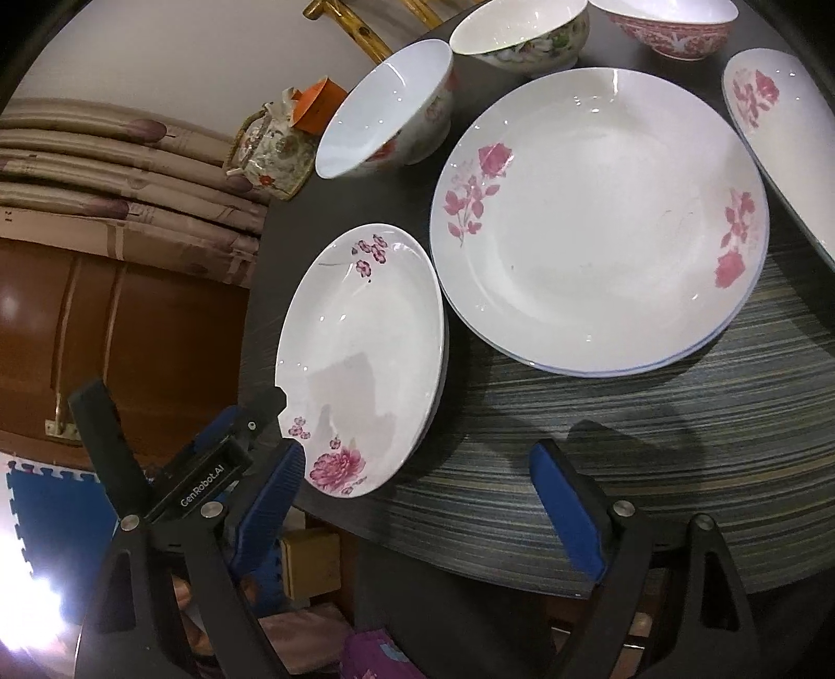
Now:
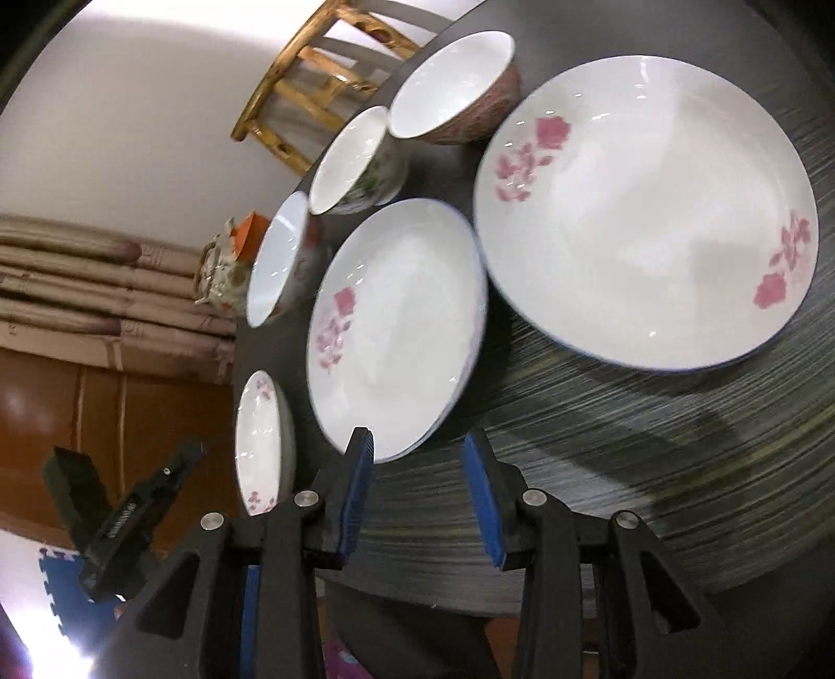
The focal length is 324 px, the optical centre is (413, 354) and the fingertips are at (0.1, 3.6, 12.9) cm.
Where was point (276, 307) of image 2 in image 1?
[383, 150]
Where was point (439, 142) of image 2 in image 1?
[652, 37]
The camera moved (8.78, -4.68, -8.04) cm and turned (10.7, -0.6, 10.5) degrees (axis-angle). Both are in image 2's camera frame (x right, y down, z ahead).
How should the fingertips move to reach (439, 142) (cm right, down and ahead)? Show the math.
In image 1: (652, 37)
Lens distortion: too large to triangulate
Depth by eye ≈ 18.5 cm
Right of the camera ≈ 1.8 cm
Down from the camera ≈ -14.4 cm
Offset = (right, down, depth) − fingertips = (1.8, -14.4, 18.5) − (0.1, 3.6, 12.9) = (1.7, -18.0, 5.6) cm
Between the fingers? no
